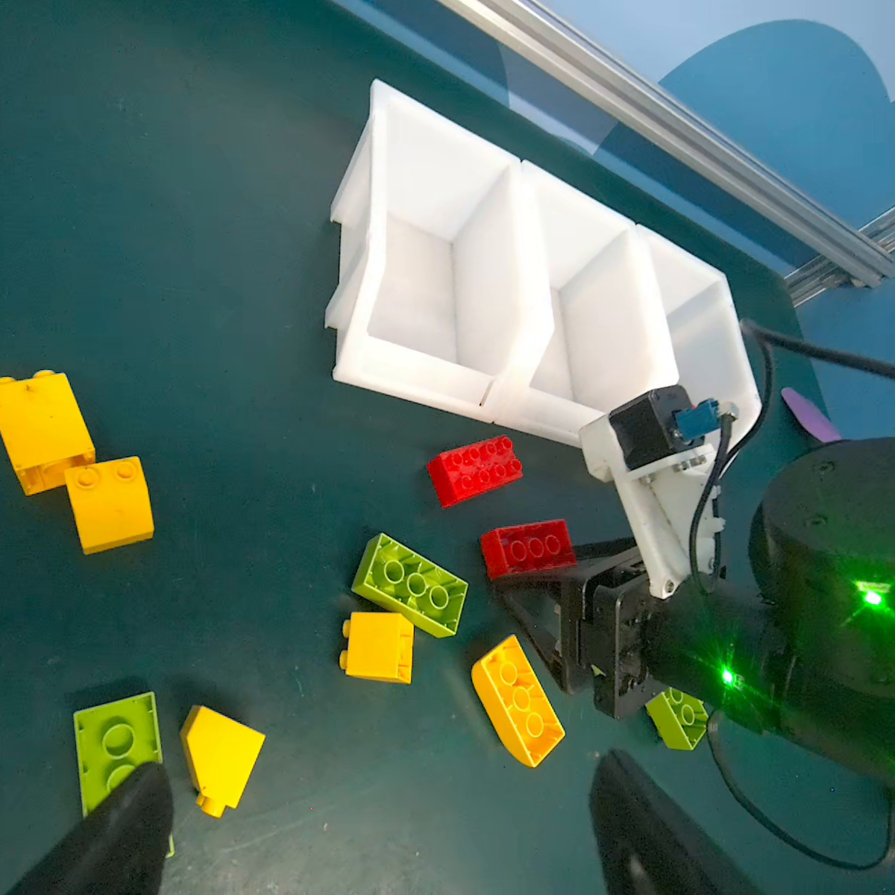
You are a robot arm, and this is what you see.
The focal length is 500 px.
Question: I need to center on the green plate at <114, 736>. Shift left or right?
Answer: I'm going with left.

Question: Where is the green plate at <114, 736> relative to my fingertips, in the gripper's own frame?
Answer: The gripper should go 11.2 cm left, 10.0 cm down and 9.1 cm forward.

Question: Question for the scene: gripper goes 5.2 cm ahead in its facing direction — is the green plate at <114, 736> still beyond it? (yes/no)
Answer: yes

